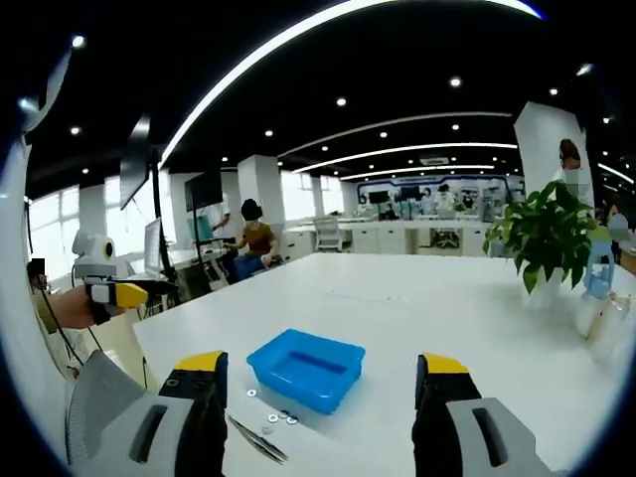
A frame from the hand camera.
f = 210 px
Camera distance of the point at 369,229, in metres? 2.796
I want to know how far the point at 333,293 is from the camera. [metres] 0.694
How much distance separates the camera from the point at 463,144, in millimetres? 3540
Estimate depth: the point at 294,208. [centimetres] 553.8
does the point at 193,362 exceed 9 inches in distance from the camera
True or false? False
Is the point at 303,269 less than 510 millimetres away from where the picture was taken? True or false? False
